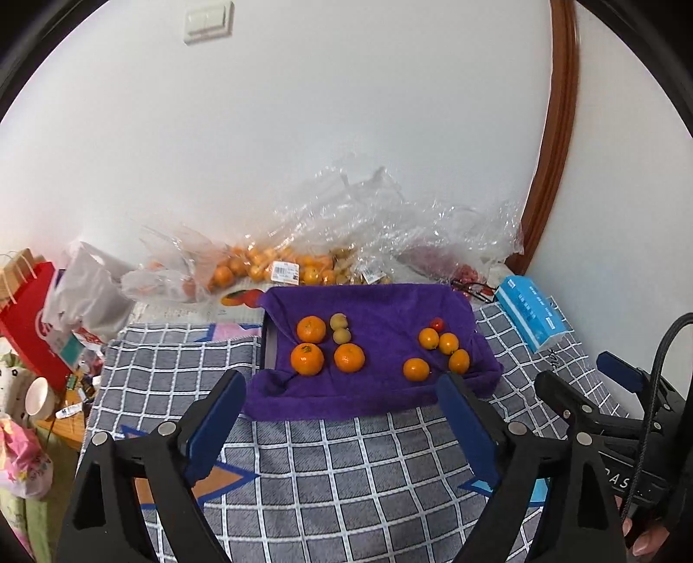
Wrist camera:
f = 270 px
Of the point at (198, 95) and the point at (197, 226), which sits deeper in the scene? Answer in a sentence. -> It's the point at (197, 226).
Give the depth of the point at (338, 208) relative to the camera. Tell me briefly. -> Maybe 467 mm.
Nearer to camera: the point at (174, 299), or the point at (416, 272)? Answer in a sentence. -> Pretty sure it's the point at (174, 299).
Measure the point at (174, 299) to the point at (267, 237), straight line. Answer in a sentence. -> My estimate is 201 mm.
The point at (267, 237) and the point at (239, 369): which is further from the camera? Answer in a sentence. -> The farther one is the point at (267, 237).
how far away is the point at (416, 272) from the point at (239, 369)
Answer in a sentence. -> They're about 354 mm apart.
